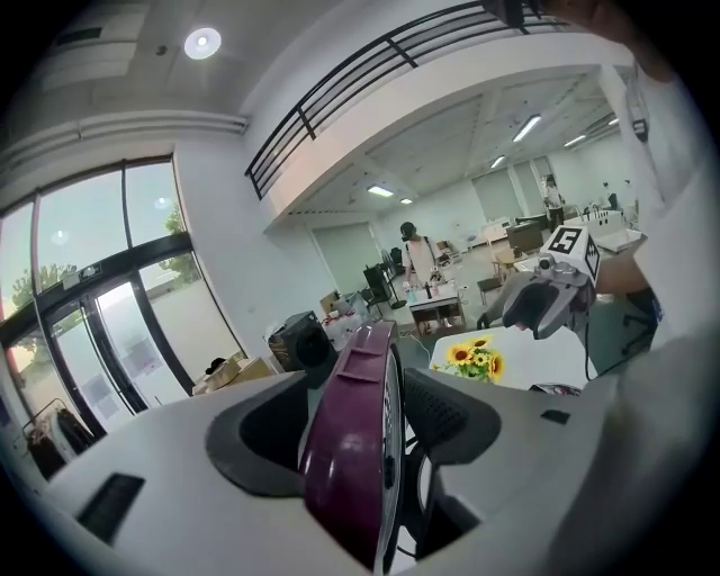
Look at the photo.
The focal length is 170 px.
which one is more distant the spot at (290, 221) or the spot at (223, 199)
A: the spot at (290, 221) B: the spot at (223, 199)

A

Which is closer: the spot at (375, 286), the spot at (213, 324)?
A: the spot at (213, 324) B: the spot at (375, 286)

A

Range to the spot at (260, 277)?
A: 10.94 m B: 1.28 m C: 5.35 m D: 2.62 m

D

